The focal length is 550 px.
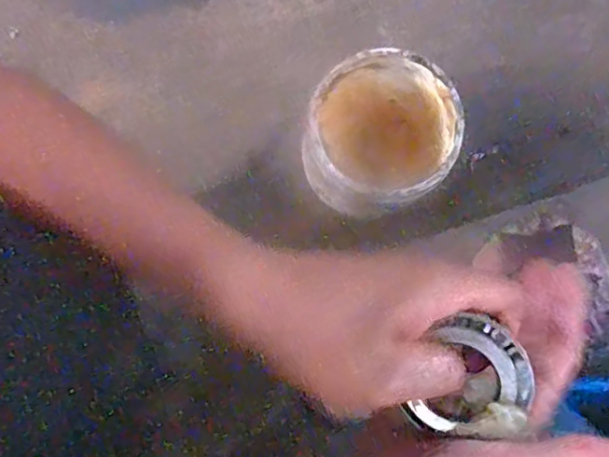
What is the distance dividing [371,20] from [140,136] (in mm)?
325

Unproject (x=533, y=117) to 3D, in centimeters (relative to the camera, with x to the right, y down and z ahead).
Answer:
(28.9, -14.0, 70.0)

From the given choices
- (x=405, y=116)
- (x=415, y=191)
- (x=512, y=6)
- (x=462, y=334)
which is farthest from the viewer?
(x=512, y=6)

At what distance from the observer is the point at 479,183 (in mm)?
664

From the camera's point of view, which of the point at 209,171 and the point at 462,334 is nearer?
the point at 462,334

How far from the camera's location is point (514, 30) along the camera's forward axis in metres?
0.724

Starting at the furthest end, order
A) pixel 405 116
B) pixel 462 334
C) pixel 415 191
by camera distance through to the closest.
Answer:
pixel 405 116, pixel 415 191, pixel 462 334

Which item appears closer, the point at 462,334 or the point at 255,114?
the point at 462,334

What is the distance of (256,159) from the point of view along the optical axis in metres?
0.663

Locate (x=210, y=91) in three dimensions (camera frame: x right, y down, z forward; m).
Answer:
(-0.115, -0.167, 0.679)

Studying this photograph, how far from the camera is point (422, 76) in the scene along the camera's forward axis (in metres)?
0.607

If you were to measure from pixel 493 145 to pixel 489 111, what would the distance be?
4.5 centimetres

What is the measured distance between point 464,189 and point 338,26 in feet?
0.855

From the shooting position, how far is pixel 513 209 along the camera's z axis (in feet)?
2.157

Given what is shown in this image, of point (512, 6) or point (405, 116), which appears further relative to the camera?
point (512, 6)

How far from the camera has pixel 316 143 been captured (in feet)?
1.809

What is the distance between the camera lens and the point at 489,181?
667mm

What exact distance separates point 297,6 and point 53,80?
0.312 meters

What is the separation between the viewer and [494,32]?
0.721m

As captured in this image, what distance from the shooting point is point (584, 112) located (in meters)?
0.699

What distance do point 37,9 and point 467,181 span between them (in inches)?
22.87

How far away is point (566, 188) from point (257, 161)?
1.216 ft

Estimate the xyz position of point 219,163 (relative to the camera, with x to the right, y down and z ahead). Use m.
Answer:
(-0.101, -0.077, 0.661)
